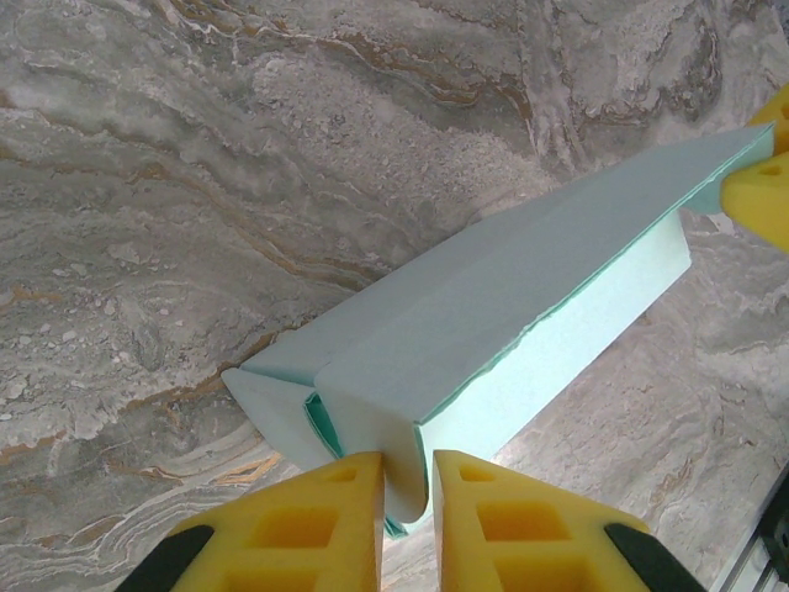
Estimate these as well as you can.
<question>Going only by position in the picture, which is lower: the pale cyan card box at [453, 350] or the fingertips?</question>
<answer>the fingertips</answer>
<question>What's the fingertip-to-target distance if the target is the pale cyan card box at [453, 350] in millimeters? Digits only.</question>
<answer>28</answer>
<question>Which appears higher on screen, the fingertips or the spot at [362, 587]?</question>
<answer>the fingertips</answer>
